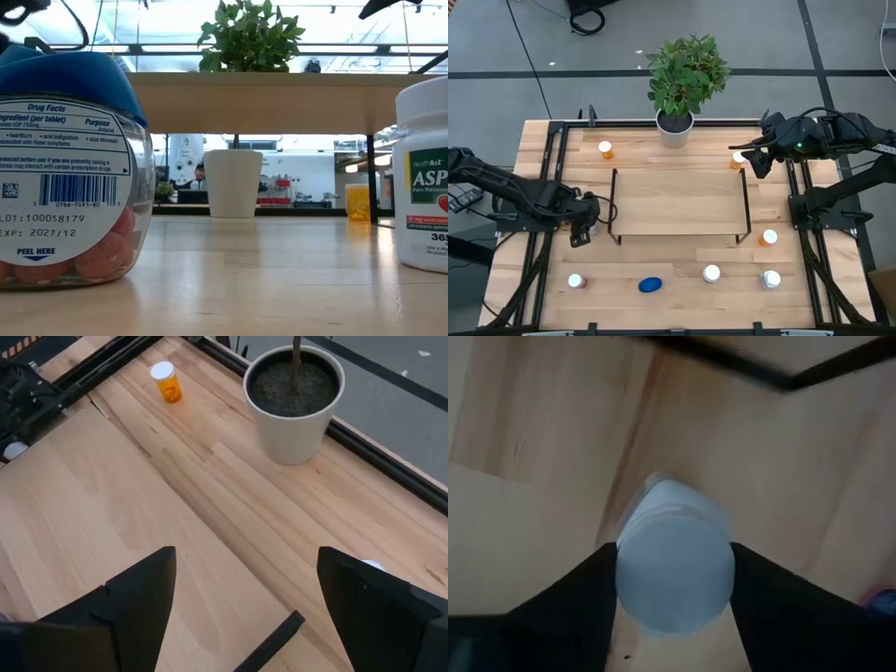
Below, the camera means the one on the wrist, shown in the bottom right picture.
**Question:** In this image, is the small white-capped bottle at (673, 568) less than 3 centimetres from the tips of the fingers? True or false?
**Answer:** true

